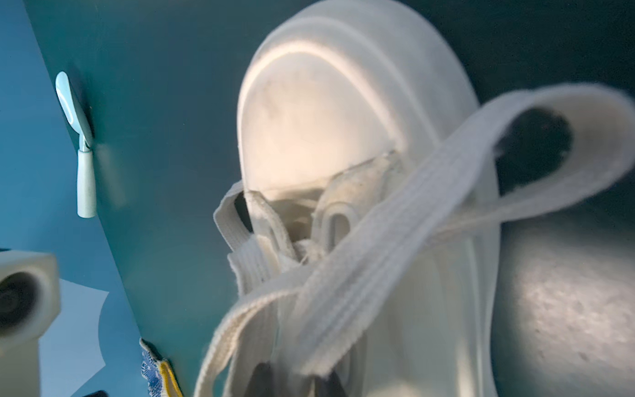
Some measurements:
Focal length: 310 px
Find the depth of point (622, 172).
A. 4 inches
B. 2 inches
A. 4 inches
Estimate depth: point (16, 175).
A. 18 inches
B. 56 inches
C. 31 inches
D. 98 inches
A. 18 inches
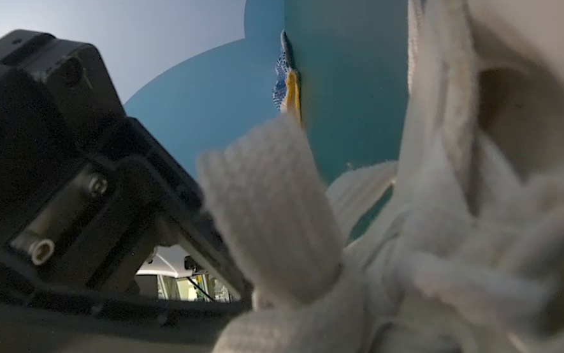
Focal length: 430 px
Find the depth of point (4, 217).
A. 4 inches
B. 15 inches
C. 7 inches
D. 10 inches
A. 4 inches
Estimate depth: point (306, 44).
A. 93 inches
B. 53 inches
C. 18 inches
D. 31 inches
C. 18 inches
